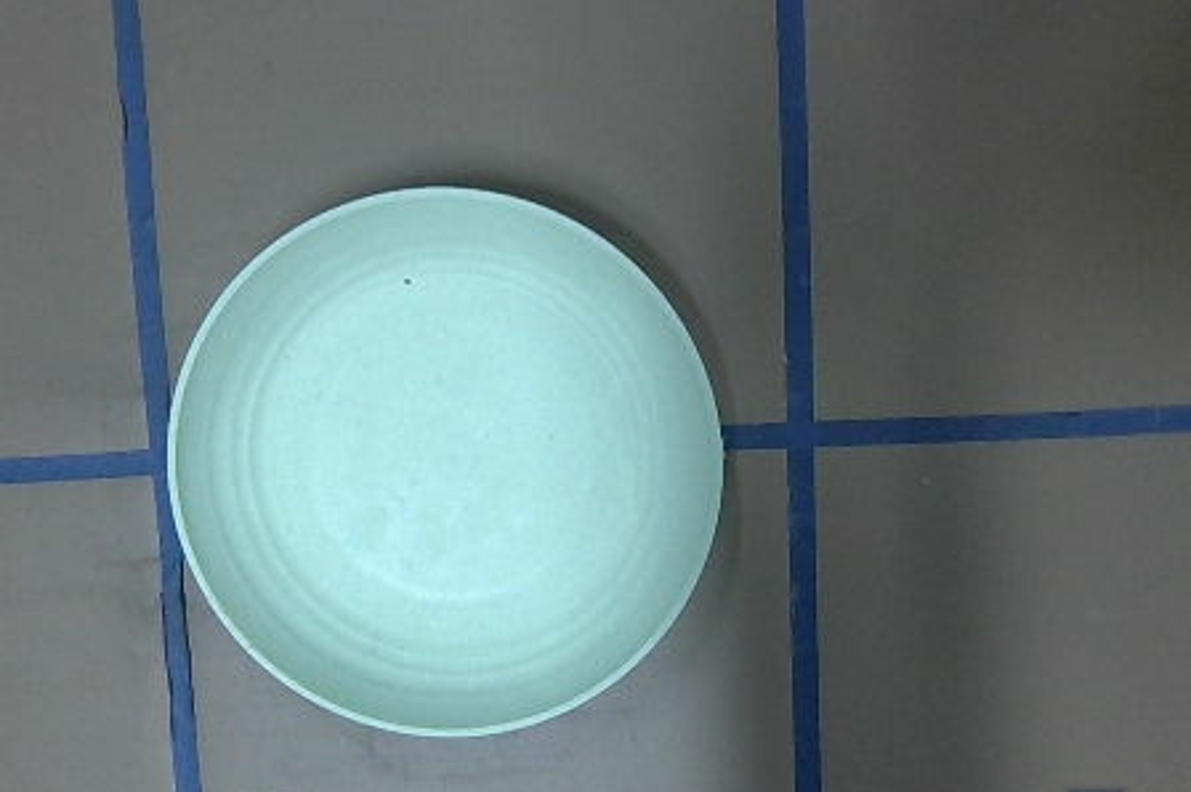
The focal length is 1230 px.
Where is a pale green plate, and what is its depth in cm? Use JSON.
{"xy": [450, 503], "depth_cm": 47.0}
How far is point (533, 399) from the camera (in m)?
0.46
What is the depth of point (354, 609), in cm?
47.4
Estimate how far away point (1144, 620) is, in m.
0.47
